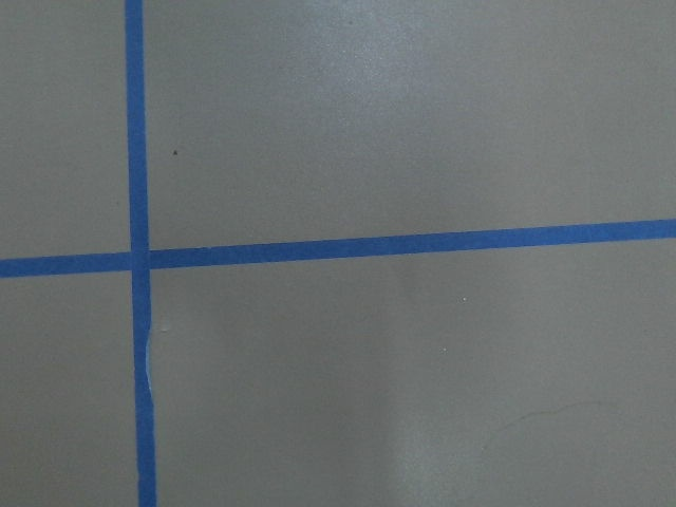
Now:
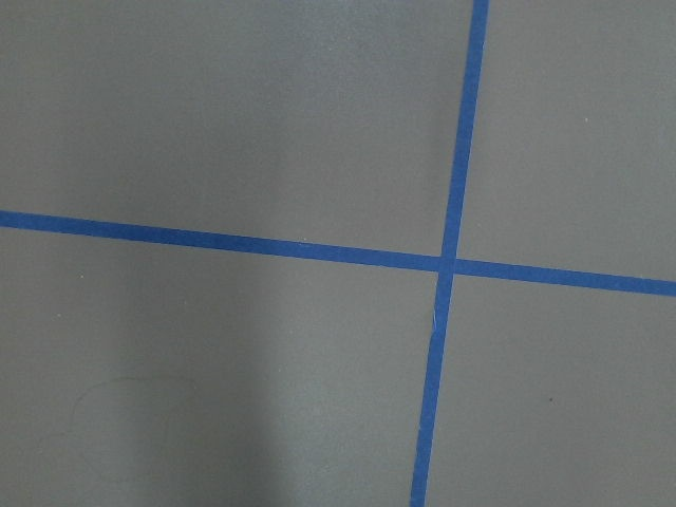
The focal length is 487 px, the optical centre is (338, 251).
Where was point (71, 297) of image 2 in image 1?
[447, 326]
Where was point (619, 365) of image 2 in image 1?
out of view
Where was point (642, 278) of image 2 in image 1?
out of view
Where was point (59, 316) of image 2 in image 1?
[437, 351]
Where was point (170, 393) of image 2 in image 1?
[578, 424]
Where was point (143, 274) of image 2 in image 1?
[523, 285]
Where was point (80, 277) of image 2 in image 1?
[454, 301]
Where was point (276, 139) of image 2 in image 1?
[643, 108]
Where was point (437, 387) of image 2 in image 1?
out of view
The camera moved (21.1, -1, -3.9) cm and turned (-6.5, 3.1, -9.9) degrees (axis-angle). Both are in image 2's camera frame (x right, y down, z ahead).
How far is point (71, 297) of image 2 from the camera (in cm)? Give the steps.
In image 1: (447, 326)
Lens distortion: small
Corrected for the turn = (447, 326) rotated by (6.5, -3.1, 9.9) degrees = (409, 285)
Parallax in x = 409 - 71 = 338 px
Pixels from centre = 409 - 338 = 71 px
Depth = (focal length * move right - pixels from centre * move ahead) / parallax = (487 * 21.1 - 71 * (-3.9)) / 338 = (10275.7 - (-276.9)) / 338 = 10552.6 / 338 = 31.2 cm
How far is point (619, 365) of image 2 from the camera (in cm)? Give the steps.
In image 1: out of view, so can't triangulate
Depth ≈ 33.7 cm
